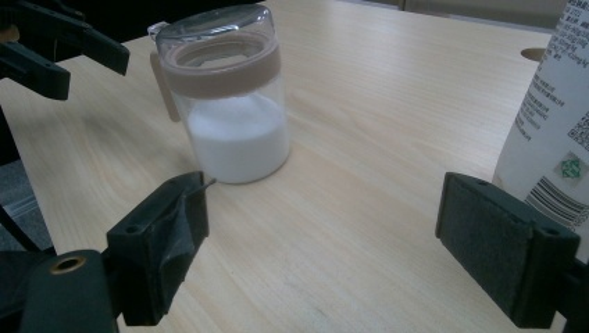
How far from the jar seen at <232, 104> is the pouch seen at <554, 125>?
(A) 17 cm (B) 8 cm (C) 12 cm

(A)

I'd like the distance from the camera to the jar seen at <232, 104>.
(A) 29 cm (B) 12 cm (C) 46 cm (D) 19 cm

(D)

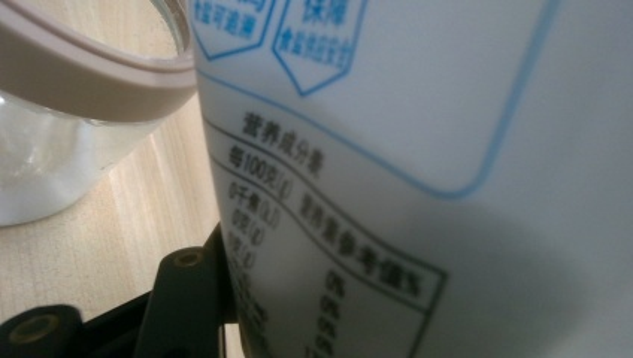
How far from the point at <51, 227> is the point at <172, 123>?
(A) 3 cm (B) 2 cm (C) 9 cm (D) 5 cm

(C)

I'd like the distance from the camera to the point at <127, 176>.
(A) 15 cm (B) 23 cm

(A)

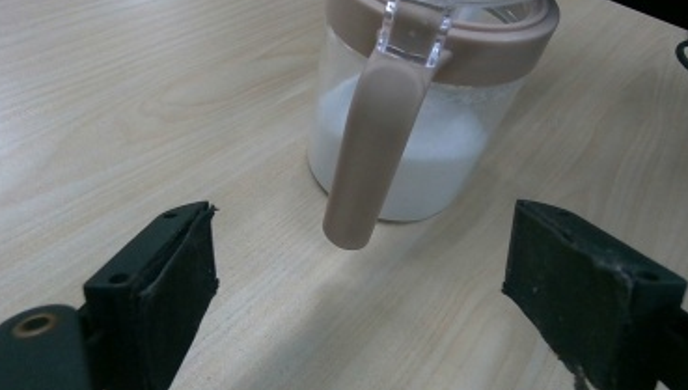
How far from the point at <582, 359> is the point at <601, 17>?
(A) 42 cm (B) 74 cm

(A)

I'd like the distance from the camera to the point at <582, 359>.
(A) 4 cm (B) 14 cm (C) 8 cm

(C)

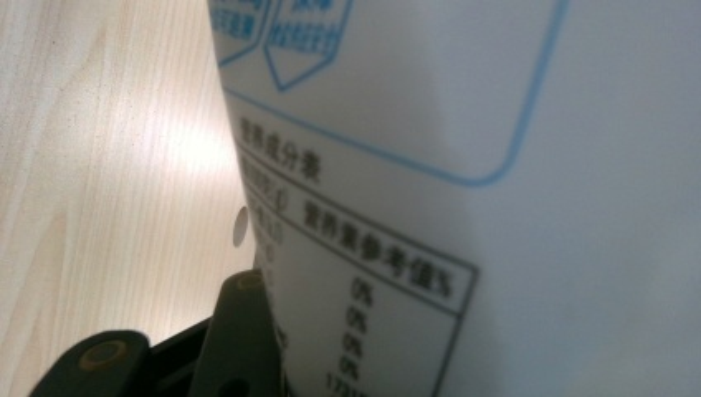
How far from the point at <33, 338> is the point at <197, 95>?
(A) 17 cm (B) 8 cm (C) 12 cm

(A)

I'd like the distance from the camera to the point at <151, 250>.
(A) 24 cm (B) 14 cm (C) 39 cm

(A)

